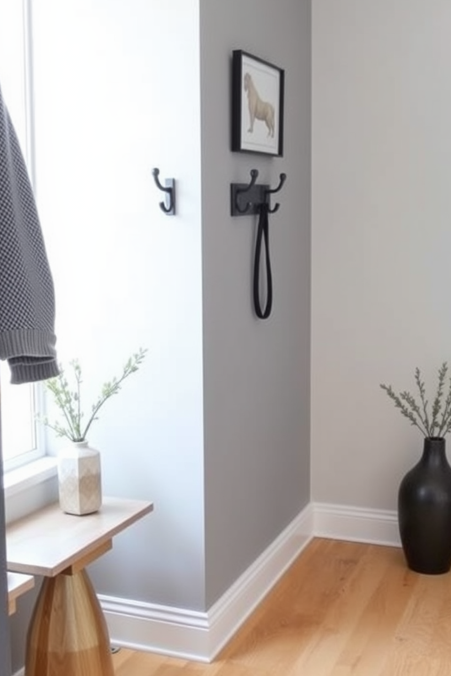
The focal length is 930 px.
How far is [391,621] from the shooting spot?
2.83m

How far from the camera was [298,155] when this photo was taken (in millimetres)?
3288

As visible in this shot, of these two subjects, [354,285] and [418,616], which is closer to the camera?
[418,616]

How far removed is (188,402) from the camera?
2519mm

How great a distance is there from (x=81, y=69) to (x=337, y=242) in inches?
49.7

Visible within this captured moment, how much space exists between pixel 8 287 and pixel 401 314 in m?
2.14

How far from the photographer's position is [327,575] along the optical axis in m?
3.19

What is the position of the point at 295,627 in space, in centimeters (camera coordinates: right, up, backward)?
(21, -87, -280)

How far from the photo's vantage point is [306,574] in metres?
3.20

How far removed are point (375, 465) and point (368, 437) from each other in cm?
11

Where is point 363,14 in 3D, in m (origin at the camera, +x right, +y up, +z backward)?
(0.48, 1.13, -3.30)

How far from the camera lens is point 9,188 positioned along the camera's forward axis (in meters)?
1.45

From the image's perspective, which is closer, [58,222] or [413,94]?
[58,222]

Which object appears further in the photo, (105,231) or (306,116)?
(306,116)

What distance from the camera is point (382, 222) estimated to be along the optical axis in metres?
3.36

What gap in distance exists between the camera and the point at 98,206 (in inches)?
101

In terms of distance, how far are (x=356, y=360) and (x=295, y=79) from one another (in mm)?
1023

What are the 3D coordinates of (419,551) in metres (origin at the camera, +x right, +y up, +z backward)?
(0.66, -0.73, -3.15)

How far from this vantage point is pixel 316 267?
3468 millimetres

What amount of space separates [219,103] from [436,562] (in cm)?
169

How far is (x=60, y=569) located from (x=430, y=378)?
5.86 feet
